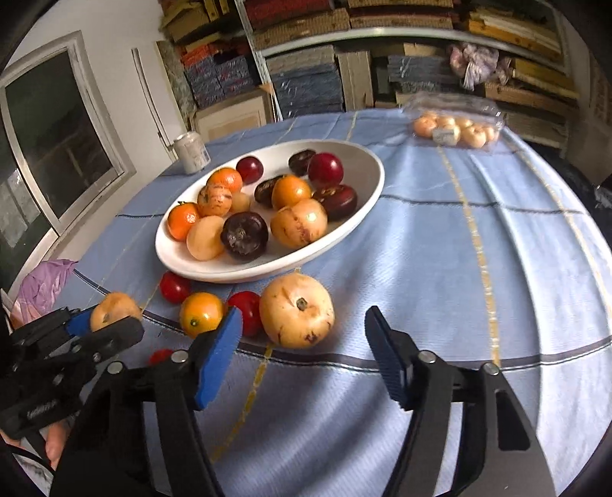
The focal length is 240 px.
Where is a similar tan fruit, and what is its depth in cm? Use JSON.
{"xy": [297, 311], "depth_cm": 12.9}
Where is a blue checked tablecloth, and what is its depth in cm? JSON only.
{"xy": [478, 268], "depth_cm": 14.7}
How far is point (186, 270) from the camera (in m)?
0.17
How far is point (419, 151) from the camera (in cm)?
29.7
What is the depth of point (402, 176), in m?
0.25
